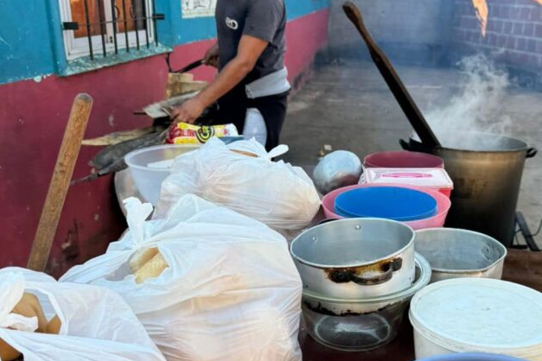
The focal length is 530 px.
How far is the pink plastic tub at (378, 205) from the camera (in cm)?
163.1
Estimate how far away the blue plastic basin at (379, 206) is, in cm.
168.0
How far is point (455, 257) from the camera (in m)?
1.498
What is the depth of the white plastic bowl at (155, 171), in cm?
179.7
